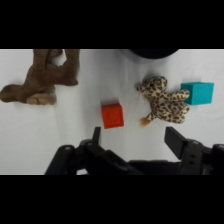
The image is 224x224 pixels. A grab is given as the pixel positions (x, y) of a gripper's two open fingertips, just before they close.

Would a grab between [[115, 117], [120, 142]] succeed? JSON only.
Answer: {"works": false, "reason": "finger_hits_object"}

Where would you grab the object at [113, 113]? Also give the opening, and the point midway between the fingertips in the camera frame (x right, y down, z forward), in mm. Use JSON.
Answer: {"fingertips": [[99, 117], [125, 113]], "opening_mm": 78, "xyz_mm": [0, 5, 355]}

